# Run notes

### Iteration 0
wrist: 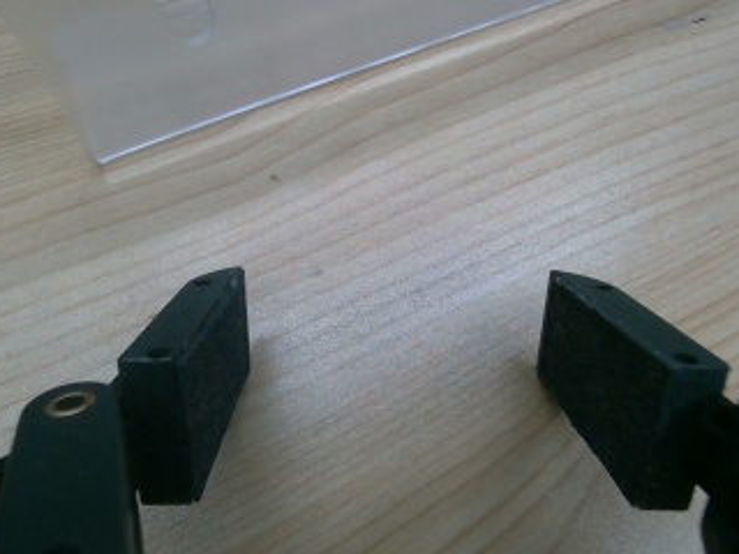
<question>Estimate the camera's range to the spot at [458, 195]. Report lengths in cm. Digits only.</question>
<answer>13.2</answer>
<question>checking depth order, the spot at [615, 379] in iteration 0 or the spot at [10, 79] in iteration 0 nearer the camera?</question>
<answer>spot at [615, 379] in iteration 0</answer>

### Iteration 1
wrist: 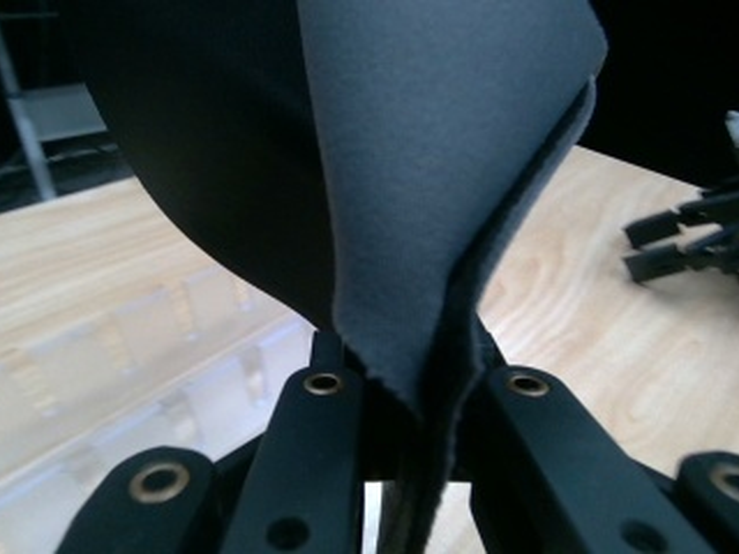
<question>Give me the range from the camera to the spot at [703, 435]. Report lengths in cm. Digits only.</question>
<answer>29.4</answer>
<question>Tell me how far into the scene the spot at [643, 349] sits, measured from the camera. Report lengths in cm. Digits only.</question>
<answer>34.9</answer>
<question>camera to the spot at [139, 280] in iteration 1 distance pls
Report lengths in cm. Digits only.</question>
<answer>36.1</answer>
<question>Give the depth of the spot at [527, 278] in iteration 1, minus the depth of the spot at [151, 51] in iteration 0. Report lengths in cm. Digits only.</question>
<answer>28.7</answer>
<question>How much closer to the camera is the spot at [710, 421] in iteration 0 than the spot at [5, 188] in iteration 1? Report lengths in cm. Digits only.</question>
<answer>155.5</answer>
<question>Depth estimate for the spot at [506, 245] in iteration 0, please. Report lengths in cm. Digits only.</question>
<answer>12.4</answer>
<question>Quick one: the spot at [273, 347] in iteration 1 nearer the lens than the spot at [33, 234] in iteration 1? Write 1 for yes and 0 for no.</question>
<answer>1</answer>
